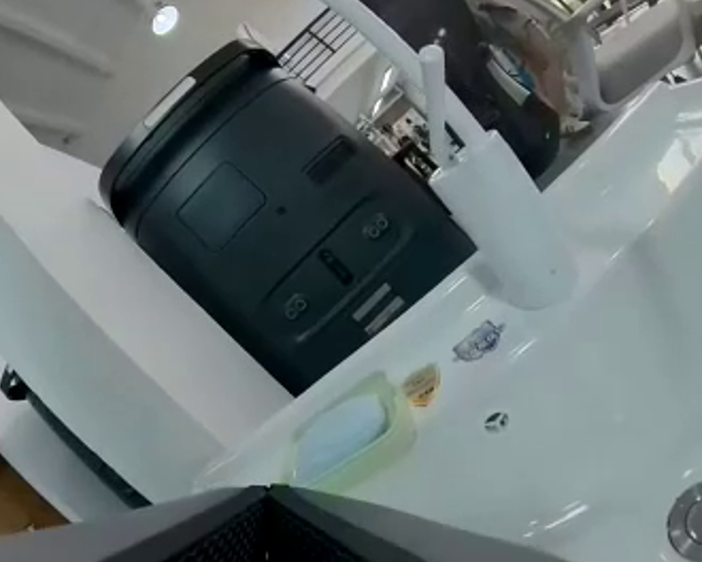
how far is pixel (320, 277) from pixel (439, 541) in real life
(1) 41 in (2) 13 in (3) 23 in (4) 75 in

3

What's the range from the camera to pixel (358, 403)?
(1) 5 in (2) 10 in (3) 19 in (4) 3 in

2

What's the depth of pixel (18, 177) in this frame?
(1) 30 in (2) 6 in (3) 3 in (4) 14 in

4

